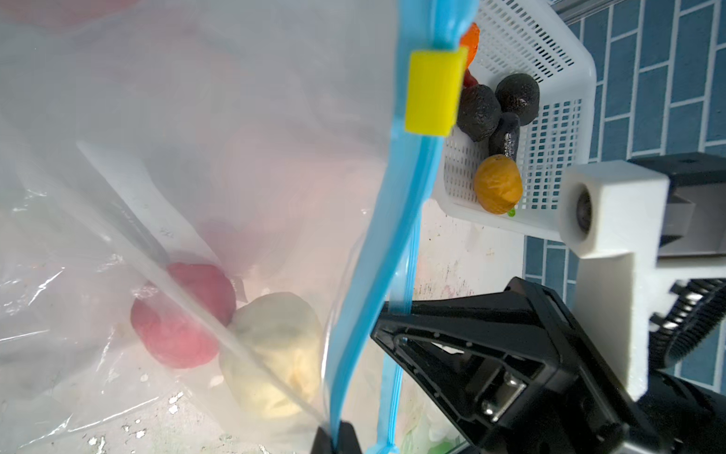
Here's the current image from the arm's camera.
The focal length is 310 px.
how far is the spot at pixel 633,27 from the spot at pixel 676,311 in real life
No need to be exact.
66 centimetres
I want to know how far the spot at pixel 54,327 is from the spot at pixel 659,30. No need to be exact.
87 centimetres
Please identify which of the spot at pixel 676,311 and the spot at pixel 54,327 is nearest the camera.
the spot at pixel 676,311
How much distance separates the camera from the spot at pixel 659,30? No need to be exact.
58 centimetres
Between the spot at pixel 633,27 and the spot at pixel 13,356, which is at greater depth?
the spot at pixel 633,27
